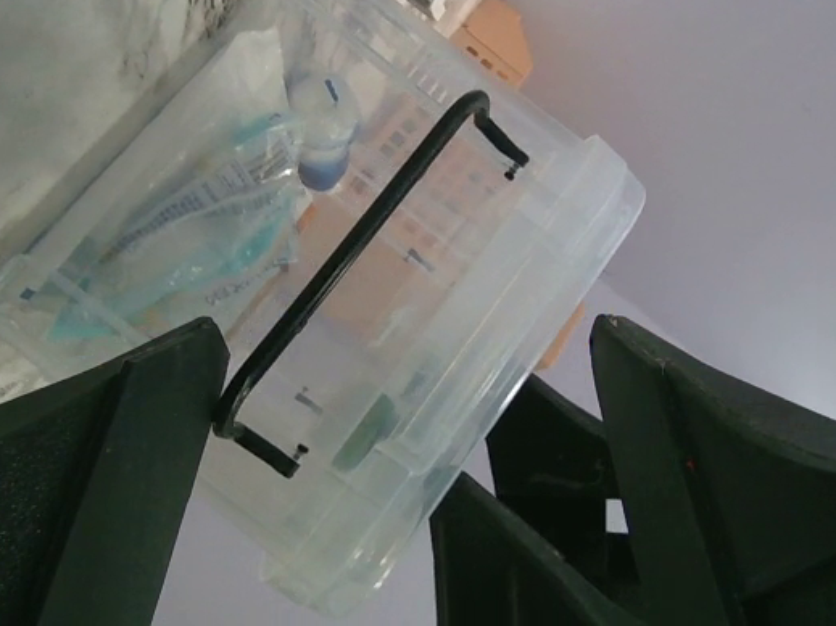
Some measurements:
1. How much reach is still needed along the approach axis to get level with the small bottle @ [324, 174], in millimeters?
Roughly 145 mm.
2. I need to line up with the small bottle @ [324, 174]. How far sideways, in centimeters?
About 4.6 cm to the left.
